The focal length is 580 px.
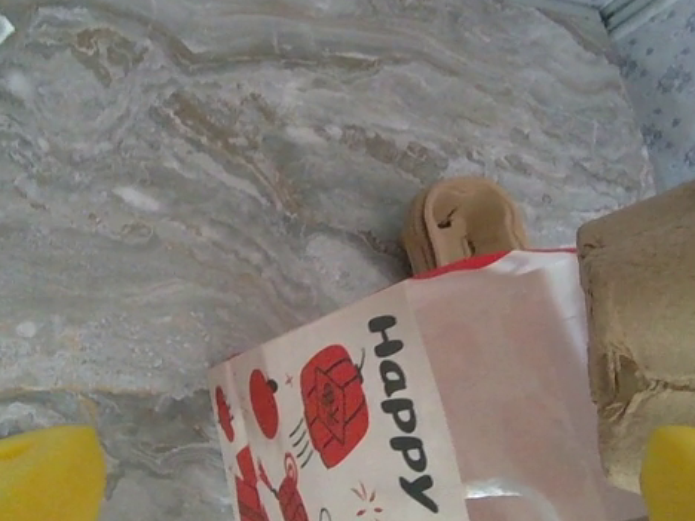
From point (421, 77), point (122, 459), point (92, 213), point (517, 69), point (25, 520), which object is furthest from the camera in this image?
point (517, 69)

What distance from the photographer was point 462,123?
0.61 meters

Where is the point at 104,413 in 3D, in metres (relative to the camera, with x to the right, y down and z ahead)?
(-0.155, 0.097, 0.378)

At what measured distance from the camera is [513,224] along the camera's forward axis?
504 millimetres

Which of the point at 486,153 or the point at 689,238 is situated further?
the point at 486,153

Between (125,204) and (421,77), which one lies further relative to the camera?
(421,77)

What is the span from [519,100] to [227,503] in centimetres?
52.6

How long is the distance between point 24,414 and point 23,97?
214mm

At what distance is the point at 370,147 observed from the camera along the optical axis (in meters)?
0.54

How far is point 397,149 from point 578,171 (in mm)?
264

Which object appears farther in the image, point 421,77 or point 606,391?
point 421,77

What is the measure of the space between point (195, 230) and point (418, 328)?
11.34 inches

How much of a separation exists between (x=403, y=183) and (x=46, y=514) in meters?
0.49

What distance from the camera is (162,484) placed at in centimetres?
38.3

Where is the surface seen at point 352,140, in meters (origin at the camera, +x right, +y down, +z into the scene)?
(0.005, -0.111, 0.535)

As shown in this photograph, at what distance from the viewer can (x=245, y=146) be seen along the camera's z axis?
479 millimetres

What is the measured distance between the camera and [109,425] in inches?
14.85

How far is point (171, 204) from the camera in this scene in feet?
1.43

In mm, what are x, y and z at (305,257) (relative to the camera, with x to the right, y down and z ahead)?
(-34, -3, 478)

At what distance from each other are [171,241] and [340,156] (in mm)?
173

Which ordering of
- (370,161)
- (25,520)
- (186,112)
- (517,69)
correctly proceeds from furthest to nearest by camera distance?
(517,69) > (370,161) > (186,112) > (25,520)

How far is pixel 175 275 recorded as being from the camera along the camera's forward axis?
1.390 feet

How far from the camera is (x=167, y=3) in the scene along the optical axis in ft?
1.57
